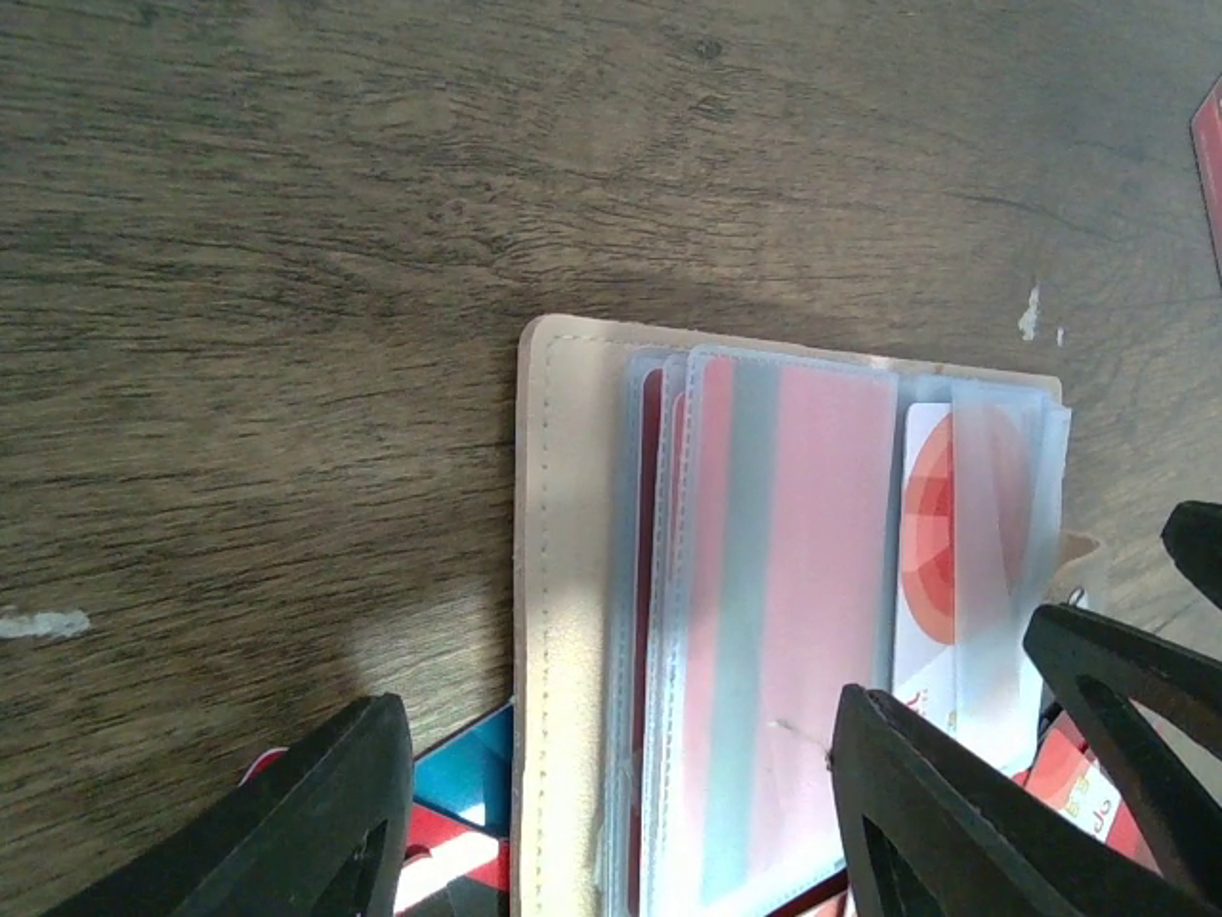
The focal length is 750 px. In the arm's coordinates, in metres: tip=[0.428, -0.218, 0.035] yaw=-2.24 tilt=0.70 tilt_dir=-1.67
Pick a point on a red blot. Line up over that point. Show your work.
Red blot: at (930, 554)
Where the gripper would land: (556, 697)
Offset right in the image ≈ 0.089 m
Offset up in the image ≈ 0.010 m
Image right, in the arm's axes = (cos(yaw), sin(yaw)) = (cos(-2.24), sin(-2.24)) = (-0.620, -0.784)
Image up, in the arm's axes = (-sin(yaw), cos(yaw)) = (0.784, -0.620)
Move = offset right × image right + offset up × image up = 0.089 × (-0.620, -0.784) + 0.010 × (0.784, -0.620) = (-0.047, -0.076) m
Goal = tip + move = (0.428, -0.218) + (-0.047, -0.076) = (0.381, -0.294) m
Distance to move = √((-0.047)² + (-0.076)²) = 0.089 m
Lined up before moving (within 0.02 m)? 0.089 ≥ 0.02, so no
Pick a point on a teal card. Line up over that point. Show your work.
Teal card: at (468, 767)
Where the gripper would land: (556, 697)
Offset right in the image ≈ -0.011 m
Offset up in the image ≈ -0.010 m
Image right, in the arm's axes = (cos(yaw), sin(yaw)) = (cos(-2.24), sin(-2.24)) = (-0.620, -0.784)
Image up, in the arm's axes = (-sin(yaw), cos(yaw)) = (0.784, -0.620)
Move = offset right × image right + offset up × image up = -0.011 × (-0.620, -0.784) + (-0.010) × (0.784, -0.620) = (-0.001, 0.015) m
Goal = tip + move = (0.428, -0.218) + (-0.001, 0.015) = (0.427, -0.203) m
Distance to move = √((-0.001)² + 0.015²) = 0.015 m
Lined up before moving (within 0.02 m)? 0.015 < 0.02, so yes
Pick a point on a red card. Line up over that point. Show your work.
Red card: at (802, 595)
Where the gripper would land: (556, 697)
Offset right in the image ≈ 0.045 m
Offset up in the image ≈ 0.010 m
Image right, in the arm's axes = (cos(yaw), sin(yaw)) = (cos(-2.24), sin(-2.24)) = (-0.620, -0.784)
Image up, in the arm's axes = (-sin(yaw), cos(yaw)) = (0.784, -0.620)
Move = offset right × image right + offset up × image up = 0.045 × (-0.620, -0.784) + 0.010 × (0.784, -0.620) = (-0.020, -0.041) m
Goal = tip + move = (0.428, -0.218) + (-0.020, -0.041) = (0.408, -0.259) m
Distance to move = √((-0.020)² + (-0.041)²) = 0.046 m
Lined up before moving (within 0.02 m)? 0.046 ≥ 0.02, so no
